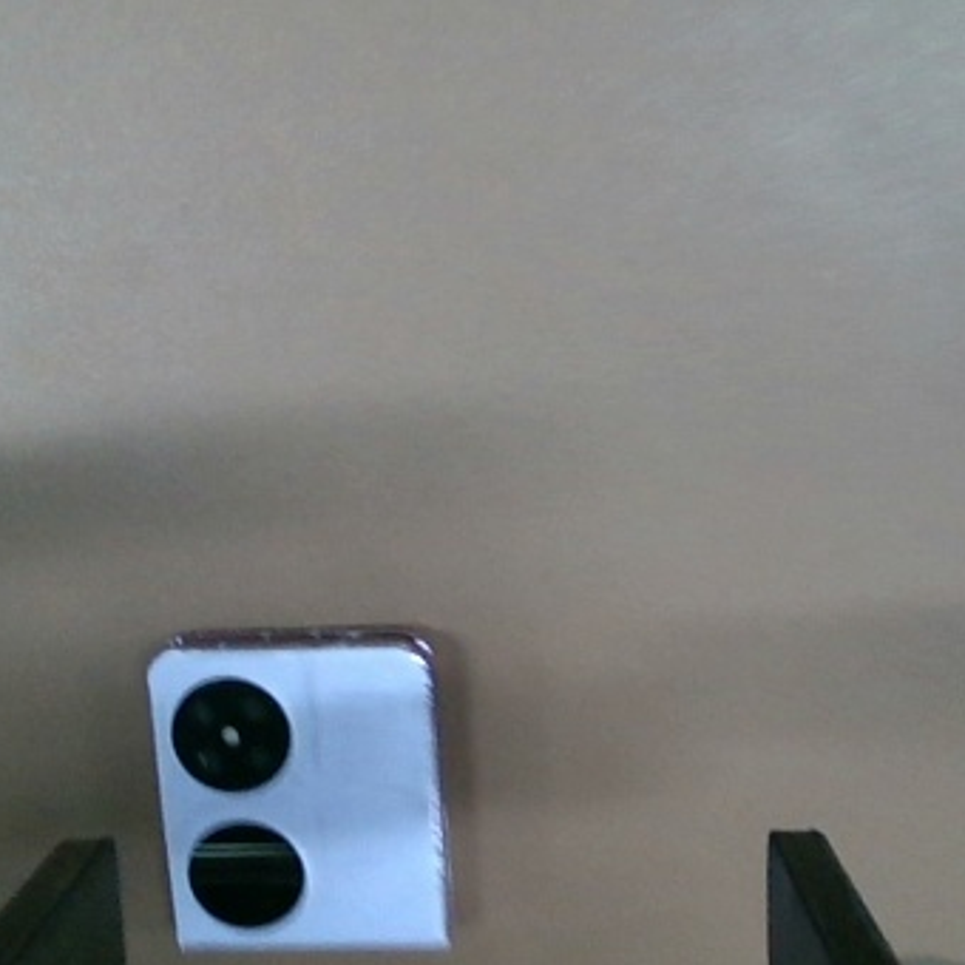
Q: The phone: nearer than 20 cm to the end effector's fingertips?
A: yes
